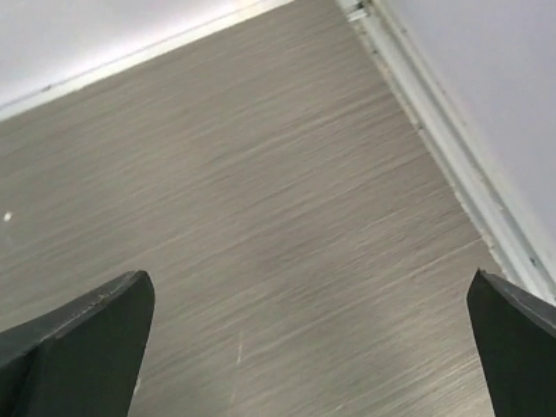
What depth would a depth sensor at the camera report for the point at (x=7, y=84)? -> Approx. 22 inches
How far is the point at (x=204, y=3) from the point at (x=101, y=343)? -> Approx. 21 inches
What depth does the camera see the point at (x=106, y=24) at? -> Approx. 22 inches
